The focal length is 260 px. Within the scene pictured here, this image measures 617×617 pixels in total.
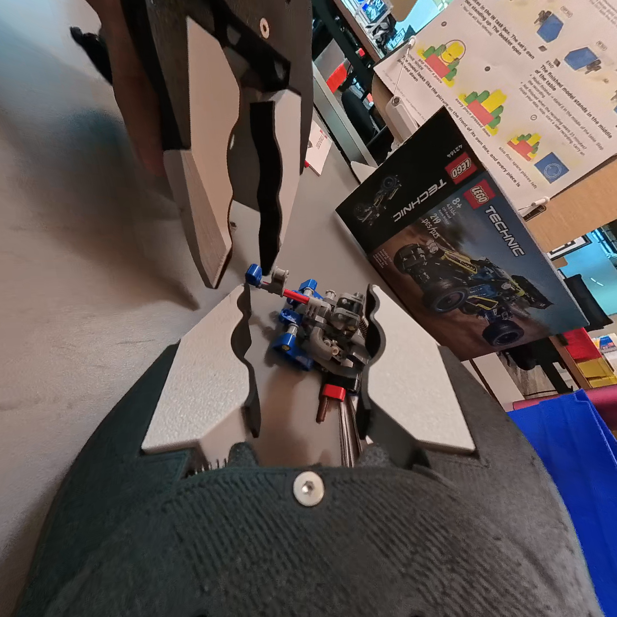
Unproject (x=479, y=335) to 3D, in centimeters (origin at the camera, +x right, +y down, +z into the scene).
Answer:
(20.8, 3.3, 31.4)

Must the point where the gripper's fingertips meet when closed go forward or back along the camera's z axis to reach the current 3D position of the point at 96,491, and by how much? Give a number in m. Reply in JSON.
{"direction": "back", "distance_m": 0.100}

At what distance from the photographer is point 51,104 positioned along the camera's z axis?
0.144 meters

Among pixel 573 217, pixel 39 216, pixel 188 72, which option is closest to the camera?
pixel 188 72

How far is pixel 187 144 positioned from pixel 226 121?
2.3 cm

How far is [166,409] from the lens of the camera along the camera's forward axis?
0.068 m

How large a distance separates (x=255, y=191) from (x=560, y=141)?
0.396 metres

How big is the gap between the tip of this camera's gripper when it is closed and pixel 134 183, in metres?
0.122

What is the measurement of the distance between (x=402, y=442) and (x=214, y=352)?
6.2cm

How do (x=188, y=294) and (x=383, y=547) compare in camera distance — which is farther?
(x=188, y=294)

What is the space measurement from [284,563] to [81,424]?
9.9 cm

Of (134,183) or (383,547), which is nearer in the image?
(383,547)

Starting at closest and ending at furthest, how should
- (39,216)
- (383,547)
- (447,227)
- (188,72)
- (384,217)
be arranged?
(383,547) < (188,72) < (39,216) < (447,227) < (384,217)

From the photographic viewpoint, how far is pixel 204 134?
0.105 m

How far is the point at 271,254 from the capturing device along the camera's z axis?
0.546 ft

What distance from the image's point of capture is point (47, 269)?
0.363 feet

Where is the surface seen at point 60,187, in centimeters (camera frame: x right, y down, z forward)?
(-12.2, -6.0, 12.8)

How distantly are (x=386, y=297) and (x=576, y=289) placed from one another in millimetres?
2807

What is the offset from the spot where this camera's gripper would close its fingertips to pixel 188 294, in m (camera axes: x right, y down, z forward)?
(-0.069, 0.007, -0.005)

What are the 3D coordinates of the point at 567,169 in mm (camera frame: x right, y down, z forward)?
(316, -169, 315)

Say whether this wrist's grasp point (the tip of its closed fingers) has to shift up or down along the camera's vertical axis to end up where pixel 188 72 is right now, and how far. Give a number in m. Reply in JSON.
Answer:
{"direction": "up", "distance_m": 0.071}

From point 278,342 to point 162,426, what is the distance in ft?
0.315

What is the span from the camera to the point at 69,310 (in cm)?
10.9

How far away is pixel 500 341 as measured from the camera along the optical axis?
1.006 feet

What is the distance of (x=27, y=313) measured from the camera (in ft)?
0.329

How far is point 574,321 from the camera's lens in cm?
26.7
